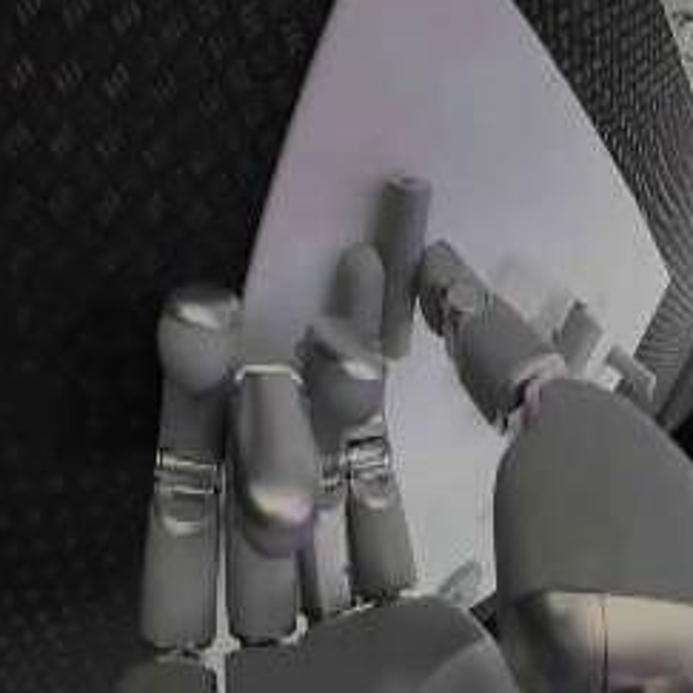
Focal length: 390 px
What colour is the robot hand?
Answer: The robot hand is grey.
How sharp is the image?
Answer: Soft and slightly blurry
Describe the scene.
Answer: A jointed robot hand reaches over a pale, flat board, with a cylinder near its thumb and fingertips. A few small pieces lie farther to the right, and the surface around the board is dark and textured.
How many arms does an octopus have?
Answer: Eight arms
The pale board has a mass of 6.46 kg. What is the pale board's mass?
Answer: The pale board's mass is 6.46 kg.
Using depth, how far is the spot at pixel (238, 218) from the board near (457, 67)? Answer in mm. Return JSON.
Answer: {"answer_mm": 80}
